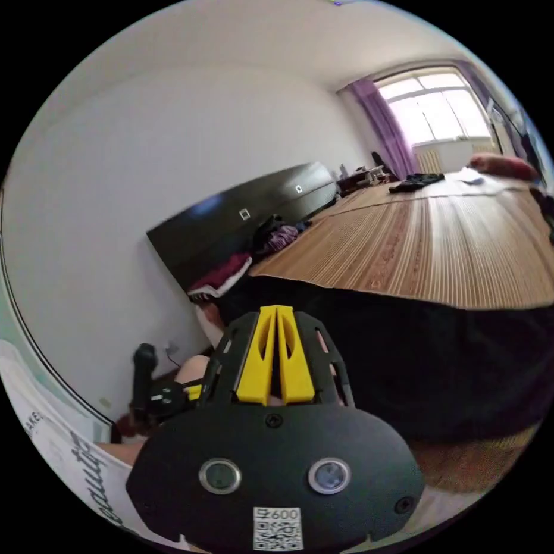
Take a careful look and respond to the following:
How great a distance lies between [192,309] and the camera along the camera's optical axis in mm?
1510

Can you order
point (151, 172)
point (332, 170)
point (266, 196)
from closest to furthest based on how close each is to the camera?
point (151, 172), point (266, 196), point (332, 170)

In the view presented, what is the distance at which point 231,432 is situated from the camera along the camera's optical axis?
37 millimetres

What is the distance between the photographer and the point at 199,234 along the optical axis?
141.3 centimetres

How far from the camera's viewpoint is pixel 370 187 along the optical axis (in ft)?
6.83

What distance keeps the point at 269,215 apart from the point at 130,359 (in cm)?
210.4

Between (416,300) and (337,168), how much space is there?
10.604 feet

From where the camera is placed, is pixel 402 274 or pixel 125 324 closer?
pixel 402 274

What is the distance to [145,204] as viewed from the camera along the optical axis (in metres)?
1.14

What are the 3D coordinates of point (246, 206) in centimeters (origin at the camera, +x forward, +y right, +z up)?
(166.2, -31.1, 73.2)

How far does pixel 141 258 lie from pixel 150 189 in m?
0.63

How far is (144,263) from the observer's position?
1.23m

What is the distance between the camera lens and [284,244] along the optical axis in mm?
1275

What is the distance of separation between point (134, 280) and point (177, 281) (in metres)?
0.43

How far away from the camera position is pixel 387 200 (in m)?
1.17

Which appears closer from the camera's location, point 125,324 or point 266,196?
point 125,324

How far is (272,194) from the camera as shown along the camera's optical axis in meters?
1.84

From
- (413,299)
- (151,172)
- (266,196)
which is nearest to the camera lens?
(413,299)

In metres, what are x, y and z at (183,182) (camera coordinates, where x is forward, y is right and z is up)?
(1.314, -0.874, 0.909)

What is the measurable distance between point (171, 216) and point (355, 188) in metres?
2.69

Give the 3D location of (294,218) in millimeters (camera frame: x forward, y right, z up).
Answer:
(2005, 214, 715)

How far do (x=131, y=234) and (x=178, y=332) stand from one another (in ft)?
3.39

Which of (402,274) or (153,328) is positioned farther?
(153,328)
